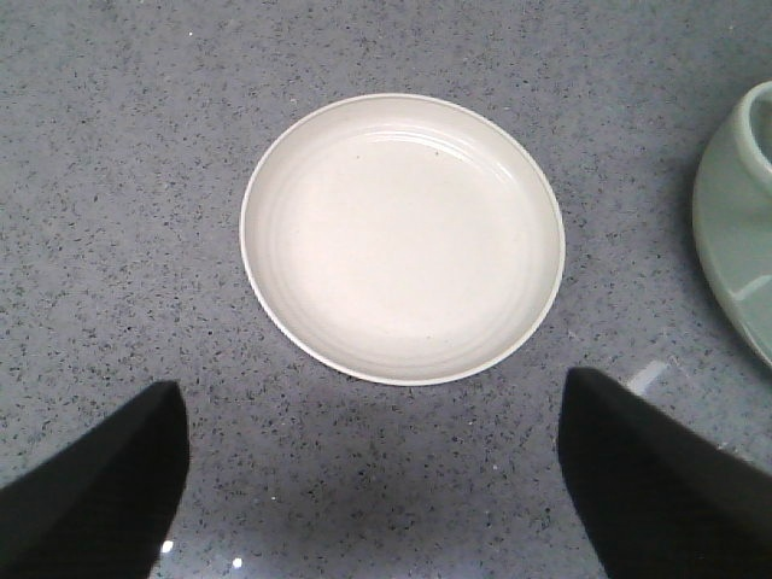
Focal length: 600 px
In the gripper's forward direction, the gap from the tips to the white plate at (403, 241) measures 0.254 metres.
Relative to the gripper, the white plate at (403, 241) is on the right.
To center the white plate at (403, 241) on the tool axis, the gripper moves 0.024 metres to the right and 0.054 metres down.
